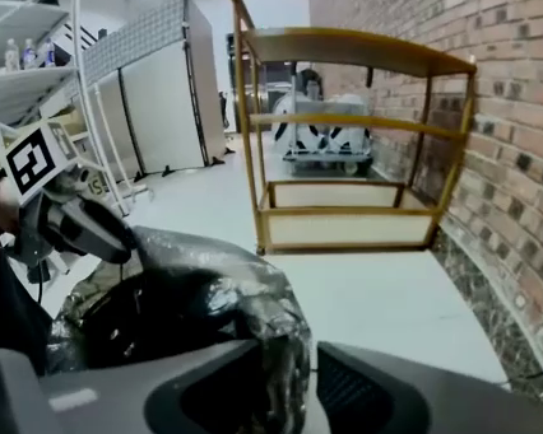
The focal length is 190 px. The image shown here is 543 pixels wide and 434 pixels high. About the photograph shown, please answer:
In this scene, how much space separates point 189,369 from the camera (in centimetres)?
6.1

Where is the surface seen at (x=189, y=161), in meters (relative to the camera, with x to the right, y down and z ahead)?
(-0.893, -0.625, 2.045)

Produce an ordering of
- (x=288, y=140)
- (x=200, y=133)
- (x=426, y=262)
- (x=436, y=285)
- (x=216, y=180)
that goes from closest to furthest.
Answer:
1. (x=436, y=285)
2. (x=426, y=262)
3. (x=288, y=140)
4. (x=216, y=180)
5. (x=200, y=133)

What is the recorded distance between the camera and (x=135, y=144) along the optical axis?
6.652ft

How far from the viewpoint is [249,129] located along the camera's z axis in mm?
514

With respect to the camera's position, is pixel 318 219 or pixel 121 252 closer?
pixel 121 252

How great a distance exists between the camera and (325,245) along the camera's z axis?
0.640m

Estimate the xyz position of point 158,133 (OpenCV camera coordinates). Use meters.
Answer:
(-1.225, -0.944, 1.935)

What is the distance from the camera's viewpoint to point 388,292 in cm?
49.0

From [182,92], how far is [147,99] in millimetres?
460

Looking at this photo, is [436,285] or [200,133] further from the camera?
[200,133]

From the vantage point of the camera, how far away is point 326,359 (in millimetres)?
82

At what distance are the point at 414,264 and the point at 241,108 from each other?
750 millimetres

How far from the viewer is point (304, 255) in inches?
26.73

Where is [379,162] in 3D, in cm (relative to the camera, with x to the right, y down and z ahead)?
(70.7, -38.6, 117.6)

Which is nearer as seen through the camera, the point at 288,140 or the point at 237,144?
the point at 288,140

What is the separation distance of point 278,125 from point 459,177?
1.115 meters

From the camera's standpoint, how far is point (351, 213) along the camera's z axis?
1.894 ft

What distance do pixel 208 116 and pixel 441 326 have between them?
247.3cm

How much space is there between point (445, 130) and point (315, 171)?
1208 millimetres

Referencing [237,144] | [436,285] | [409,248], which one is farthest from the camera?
[237,144]

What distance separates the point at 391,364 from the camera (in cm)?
5.8

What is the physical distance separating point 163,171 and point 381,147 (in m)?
2.221
